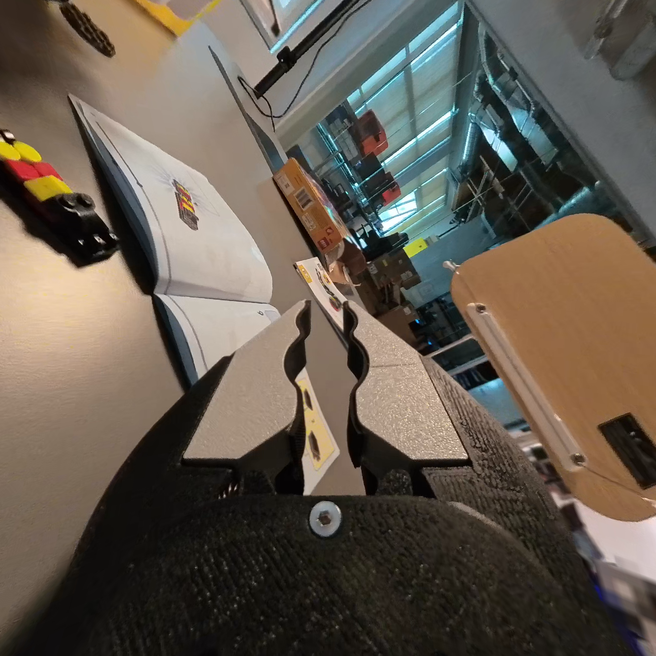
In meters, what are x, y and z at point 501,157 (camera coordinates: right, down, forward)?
(2.499, -2.464, 3.974)

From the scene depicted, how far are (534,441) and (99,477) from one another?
2683 millimetres

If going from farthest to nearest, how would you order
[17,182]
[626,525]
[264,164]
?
[626,525] > [264,164] > [17,182]

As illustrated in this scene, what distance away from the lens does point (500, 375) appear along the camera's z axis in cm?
34.9

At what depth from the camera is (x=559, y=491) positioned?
1.705 metres

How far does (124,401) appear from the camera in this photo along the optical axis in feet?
0.348

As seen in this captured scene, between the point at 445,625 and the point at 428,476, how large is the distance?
0.024 metres

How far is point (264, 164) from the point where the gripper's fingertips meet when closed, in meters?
0.397

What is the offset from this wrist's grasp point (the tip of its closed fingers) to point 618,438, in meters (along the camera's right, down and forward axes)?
(0.325, 0.137, 0.154)

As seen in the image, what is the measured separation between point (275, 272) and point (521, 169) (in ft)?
15.852

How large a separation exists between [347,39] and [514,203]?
3.547 metres

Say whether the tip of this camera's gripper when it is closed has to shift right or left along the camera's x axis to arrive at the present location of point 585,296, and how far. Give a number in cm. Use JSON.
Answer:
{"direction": "right", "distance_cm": 33.1}

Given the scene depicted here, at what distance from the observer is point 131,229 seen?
0.491ft

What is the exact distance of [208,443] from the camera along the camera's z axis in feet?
0.222

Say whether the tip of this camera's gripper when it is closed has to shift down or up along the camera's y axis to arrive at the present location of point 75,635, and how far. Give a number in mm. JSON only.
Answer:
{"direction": "down", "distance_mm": 57}

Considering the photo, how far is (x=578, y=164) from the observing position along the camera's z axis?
2766 millimetres

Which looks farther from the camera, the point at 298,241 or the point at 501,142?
the point at 501,142

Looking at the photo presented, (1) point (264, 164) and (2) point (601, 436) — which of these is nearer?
(2) point (601, 436)

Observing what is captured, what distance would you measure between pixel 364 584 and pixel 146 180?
204 millimetres

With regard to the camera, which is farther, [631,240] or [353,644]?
[631,240]

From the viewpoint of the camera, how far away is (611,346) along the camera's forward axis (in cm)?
33.3

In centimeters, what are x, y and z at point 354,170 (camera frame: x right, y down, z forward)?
(38.5, -232.3, 405.6)

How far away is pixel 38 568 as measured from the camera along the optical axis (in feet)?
0.231

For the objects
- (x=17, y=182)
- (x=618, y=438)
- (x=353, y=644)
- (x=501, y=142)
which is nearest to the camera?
(x=353, y=644)

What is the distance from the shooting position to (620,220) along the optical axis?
2843mm

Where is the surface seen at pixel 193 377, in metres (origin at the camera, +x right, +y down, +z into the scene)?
(-0.065, 0.024, 0.133)

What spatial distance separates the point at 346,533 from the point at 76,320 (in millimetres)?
121
